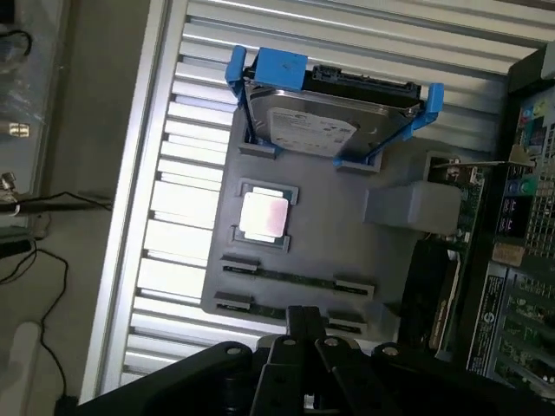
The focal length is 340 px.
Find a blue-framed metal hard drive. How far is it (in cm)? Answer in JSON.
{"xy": [325, 126], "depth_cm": 23.3}
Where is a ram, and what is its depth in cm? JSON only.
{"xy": [264, 310], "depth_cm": 32.9}
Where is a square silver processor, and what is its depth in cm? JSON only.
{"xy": [262, 215], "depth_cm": 32.1}
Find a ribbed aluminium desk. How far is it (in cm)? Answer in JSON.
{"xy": [199, 112], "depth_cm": 34.4}
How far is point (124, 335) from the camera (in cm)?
34.5
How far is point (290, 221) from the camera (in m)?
0.334
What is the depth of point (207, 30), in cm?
34.4
